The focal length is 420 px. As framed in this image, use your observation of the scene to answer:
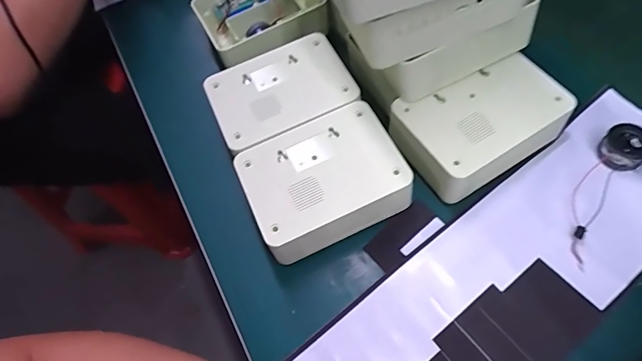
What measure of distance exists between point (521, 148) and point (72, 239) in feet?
3.71

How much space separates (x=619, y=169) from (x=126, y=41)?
0.65 meters

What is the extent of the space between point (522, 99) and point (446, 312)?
0.669ft

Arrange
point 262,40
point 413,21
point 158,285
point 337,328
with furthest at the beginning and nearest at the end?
point 158,285 → point 262,40 → point 337,328 → point 413,21

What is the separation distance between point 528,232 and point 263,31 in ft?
1.13

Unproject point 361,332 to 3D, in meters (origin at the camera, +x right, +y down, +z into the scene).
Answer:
(0.034, 0.129, 0.356)

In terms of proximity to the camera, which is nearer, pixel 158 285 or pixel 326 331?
pixel 326 331

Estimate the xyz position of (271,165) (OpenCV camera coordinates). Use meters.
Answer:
(-0.046, -0.014, 0.384)

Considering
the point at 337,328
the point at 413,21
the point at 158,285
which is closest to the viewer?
the point at 413,21

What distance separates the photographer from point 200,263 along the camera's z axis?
3.945ft

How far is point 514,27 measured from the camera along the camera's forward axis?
37.5 centimetres

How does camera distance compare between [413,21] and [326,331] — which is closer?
[413,21]

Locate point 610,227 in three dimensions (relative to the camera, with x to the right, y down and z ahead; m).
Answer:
(0.253, 0.041, 0.367)

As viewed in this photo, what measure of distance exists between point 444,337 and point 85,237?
105.4 cm

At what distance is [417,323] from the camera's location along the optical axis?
354 millimetres

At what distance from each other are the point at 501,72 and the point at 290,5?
275 millimetres

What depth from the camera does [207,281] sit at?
3.967ft

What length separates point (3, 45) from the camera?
1.334 ft

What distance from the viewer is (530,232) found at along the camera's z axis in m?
0.38

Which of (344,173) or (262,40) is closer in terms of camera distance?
(344,173)

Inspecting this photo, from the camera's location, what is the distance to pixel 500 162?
376mm

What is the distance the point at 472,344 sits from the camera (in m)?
0.34

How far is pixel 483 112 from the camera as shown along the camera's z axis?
38.4cm
